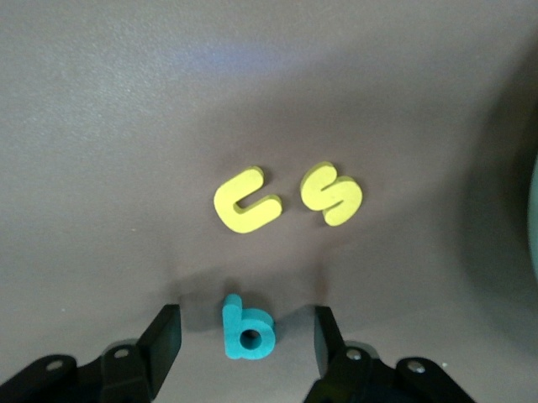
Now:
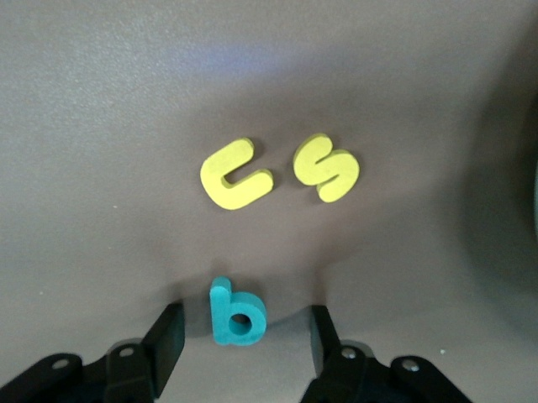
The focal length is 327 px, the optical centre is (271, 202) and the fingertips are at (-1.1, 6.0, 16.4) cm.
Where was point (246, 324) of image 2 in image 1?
[256, 339]
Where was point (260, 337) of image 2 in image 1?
[269, 351]
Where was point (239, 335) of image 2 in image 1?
[250, 349]
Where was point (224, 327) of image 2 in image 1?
[235, 342]
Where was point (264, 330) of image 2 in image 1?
[273, 345]
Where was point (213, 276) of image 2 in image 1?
[224, 292]
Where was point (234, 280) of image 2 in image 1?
[244, 295]
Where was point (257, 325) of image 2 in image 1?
[267, 340]
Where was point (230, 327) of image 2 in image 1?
[241, 342]
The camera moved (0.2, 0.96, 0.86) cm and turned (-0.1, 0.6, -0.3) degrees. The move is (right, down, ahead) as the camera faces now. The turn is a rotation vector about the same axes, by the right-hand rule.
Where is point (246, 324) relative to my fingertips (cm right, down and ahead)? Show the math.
In image 1: (256, 339)
Lens distortion: small, but the parallax is too slight for a reliable depth
Estimated depth ≈ 15.2 cm
Right of the camera = (x - centre x) * depth / focal length = (246 - 271) * 15.2 / 327 = -1.2 cm
Down from the camera = (y - centre y) * depth / focal length = (324 - 202) * 15.2 / 327 = 5.7 cm
Offset = (right, down, depth) - fingertips = (-1.2, 5.7, 15.2) - (-1.1, 6.0, 16.4) = (-0.1, -0.3, -1.2) cm
Would the fingertips close on that exact spot? yes
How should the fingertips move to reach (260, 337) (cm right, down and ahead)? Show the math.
In image 1: (269, 351)
Lens distortion: small
Without the rotation = (269, 351) rotated by (0.1, -0.6, 0.3) degrees = (265, 350)
Parallax in y = 350 - 337 = 13 px
Pixels from centre = 350 - 202 = 148 px
Depth = (focal length * move down - pixels from centre * move ahead) / parallax = (327 * 0.96 - 148 * 0.86) / 13 = (313.92 - 127.28) / 13 = 186.64 / 13 = 14.4 cm
Right of the camera = (x - centre x) * depth / focal length = (260 - 271) * 14.4 / 327 = -0.5 cm
Down from the camera = (y - centre y) * depth / focal length = (337 - 202) * 14.4 / 327 = 5.9 cm
Offset = (right, down, depth) - fingertips = (-0.5, 5.9, 14.4) - (-1.1, 6.0, 16.4) = (0.6, -0.1, -2.0) cm
Would the fingertips close on that exact spot? yes
